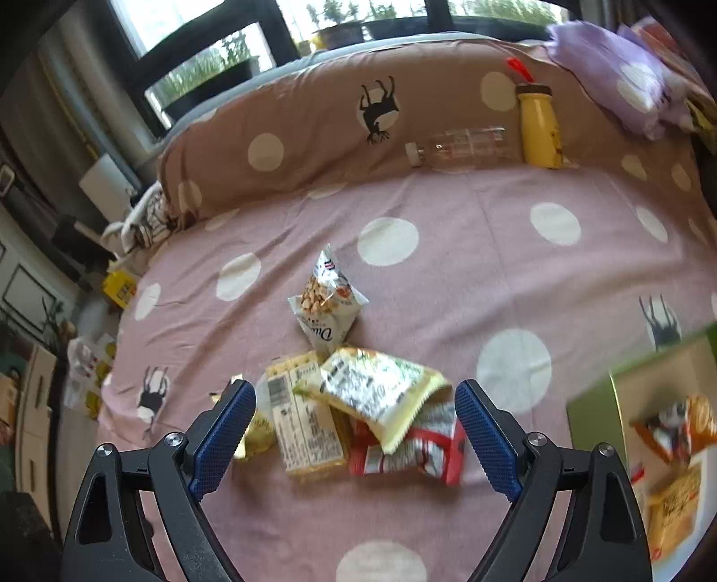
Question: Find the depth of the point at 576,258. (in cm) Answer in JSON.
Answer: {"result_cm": 22.0}

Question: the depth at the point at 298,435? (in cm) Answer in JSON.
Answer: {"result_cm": 19.7}

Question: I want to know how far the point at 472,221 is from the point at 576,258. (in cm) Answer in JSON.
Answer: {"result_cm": 12.7}

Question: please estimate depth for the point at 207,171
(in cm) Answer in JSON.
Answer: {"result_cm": 41.8}

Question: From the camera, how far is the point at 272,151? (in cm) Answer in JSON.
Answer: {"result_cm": 40.3}

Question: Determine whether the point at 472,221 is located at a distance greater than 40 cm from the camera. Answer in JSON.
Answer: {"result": false}

